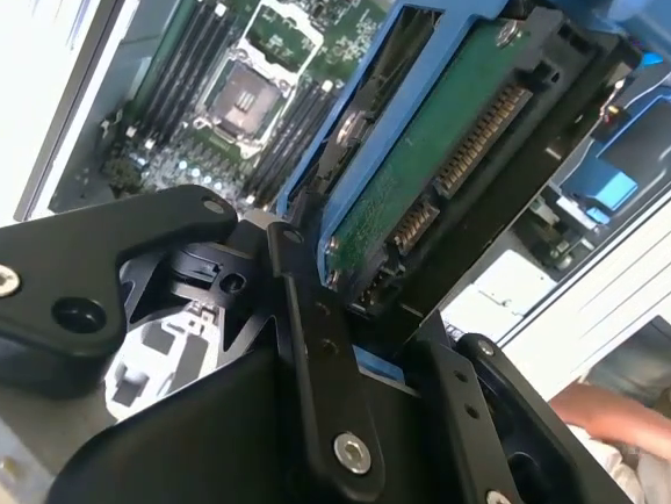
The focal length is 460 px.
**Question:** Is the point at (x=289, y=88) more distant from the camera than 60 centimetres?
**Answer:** No.

